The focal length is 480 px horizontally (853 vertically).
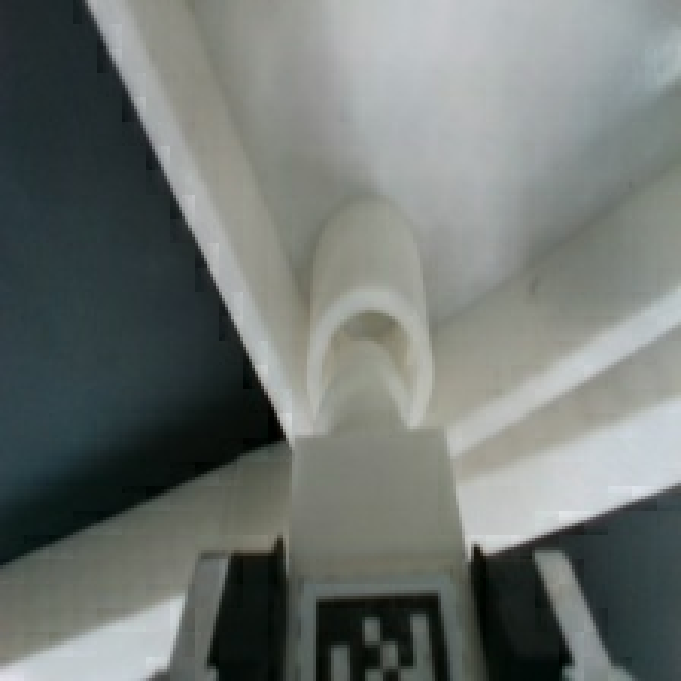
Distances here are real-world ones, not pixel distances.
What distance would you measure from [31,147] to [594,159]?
158mm

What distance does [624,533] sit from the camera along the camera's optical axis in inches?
7.53

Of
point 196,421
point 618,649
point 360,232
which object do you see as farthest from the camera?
point 618,649

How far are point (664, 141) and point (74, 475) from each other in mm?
205

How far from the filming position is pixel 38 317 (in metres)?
0.156

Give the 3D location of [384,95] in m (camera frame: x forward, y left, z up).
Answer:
(0.129, -0.011, 0.036)

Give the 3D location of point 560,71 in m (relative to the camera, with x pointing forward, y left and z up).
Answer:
(0.126, -0.056, 0.039)

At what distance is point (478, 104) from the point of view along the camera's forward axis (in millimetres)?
129

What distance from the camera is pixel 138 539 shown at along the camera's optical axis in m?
0.180

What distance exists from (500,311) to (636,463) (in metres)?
0.046

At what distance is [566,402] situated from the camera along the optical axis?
0.458 feet

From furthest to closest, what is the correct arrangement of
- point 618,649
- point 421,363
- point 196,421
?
point 618,649
point 196,421
point 421,363

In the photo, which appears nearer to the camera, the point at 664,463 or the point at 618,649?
the point at 664,463

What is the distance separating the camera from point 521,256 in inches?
5.75

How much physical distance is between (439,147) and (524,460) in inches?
2.25

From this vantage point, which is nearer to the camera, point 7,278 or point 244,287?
point 244,287

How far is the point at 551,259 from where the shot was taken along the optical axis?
0.475 feet

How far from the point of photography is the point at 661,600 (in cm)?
20.6

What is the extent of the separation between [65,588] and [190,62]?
13.1cm

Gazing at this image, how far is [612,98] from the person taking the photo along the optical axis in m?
0.128

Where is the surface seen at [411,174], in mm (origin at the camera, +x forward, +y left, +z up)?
(137, -19, 26)
